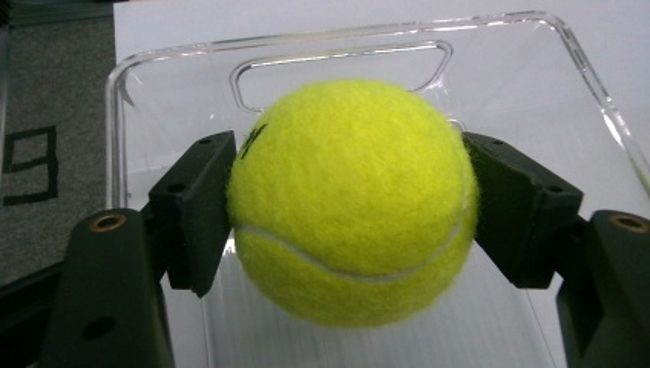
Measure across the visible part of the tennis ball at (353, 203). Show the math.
Actual span ~ 6.7 cm
Edge pixels: (227, 203), (476, 203)
Span in the image = 476 - 227 = 249 px
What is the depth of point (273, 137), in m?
0.087
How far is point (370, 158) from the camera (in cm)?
7.6
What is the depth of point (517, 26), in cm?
12.1
